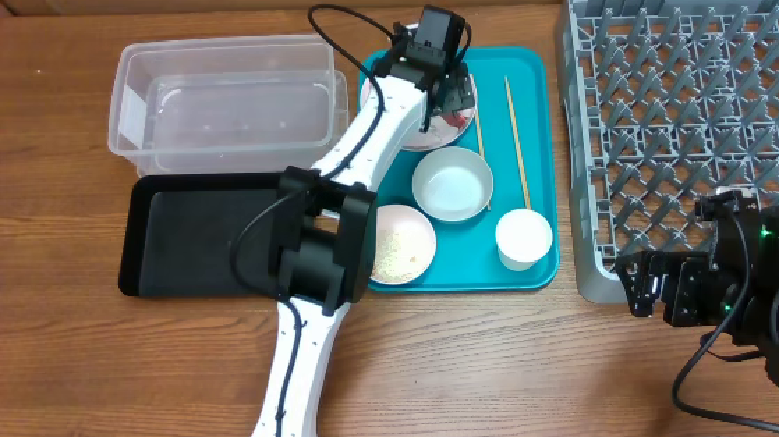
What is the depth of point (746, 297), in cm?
54.1
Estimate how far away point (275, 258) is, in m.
0.612
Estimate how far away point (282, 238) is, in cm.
60.3
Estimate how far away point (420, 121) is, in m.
0.721
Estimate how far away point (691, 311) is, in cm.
59.4
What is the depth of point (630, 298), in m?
0.627
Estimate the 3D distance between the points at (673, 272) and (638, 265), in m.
0.033
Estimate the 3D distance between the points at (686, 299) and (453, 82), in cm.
46.7
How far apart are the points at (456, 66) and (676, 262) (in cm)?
47.7
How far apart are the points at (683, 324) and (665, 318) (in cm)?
1.8
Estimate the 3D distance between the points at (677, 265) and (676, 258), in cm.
0.9
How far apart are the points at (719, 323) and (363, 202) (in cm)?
33.8
